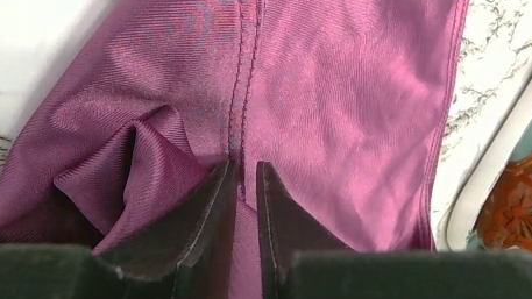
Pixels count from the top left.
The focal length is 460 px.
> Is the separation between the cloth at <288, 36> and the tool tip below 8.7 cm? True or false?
True.
